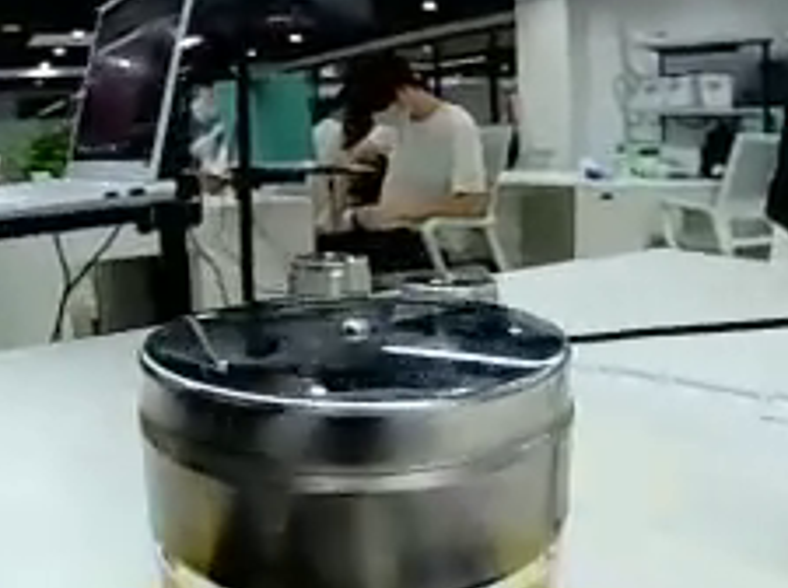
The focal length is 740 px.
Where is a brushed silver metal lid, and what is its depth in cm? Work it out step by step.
Pixel: (348, 383)
Endpoints: (145, 385), (565, 385)
Apparent size = 565 - 145 = 420 px
Physical size ≈ 4.6 cm
Distance from the camera = focal length · physical size / apparent size = 740 · 4.6 / 420 = 8.1 cm
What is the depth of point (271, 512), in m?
0.07
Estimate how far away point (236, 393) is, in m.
0.07
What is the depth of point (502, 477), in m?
0.07
